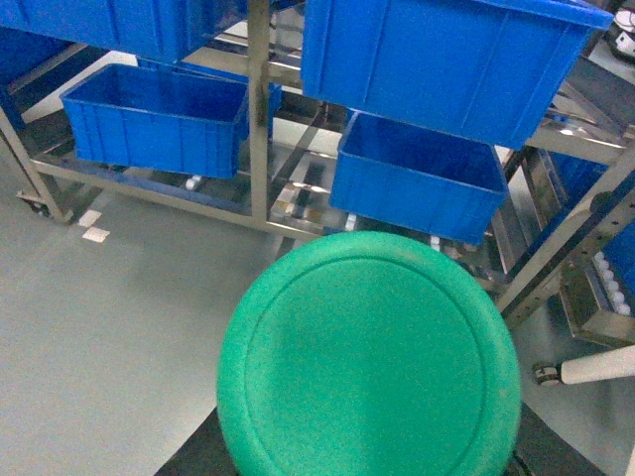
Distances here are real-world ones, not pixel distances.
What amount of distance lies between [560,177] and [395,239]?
4.480 ft

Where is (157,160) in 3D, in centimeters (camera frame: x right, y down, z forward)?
(-44.8, -22.9, 103.7)

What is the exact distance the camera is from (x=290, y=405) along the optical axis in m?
0.065

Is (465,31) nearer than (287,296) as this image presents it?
No

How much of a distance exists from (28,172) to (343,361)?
130.3 cm

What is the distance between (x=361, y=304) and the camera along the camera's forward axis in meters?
0.067

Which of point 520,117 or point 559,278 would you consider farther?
point 559,278

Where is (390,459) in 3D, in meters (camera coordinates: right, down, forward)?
(0.010, 0.034, 0.063)

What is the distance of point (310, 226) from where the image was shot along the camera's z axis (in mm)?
1003

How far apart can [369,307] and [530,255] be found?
94.6 centimetres

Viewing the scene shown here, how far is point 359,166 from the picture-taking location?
0.969 m

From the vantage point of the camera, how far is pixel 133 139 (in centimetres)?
99.9

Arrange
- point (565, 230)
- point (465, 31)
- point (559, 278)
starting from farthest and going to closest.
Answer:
1. point (559, 278)
2. point (565, 230)
3. point (465, 31)

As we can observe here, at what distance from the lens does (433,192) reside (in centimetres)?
97.6

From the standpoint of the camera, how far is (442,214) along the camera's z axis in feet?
3.313

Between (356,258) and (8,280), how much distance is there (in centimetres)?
135.6

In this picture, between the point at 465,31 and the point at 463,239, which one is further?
the point at 463,239

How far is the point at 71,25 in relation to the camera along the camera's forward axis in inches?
22.32

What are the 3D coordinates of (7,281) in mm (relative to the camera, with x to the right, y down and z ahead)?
(-887, 95, 1082)

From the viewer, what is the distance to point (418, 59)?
493mm

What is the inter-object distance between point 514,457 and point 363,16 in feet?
1.676

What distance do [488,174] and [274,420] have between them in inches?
45.16

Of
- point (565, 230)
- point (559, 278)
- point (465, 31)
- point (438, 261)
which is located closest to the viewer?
point (438, 261)
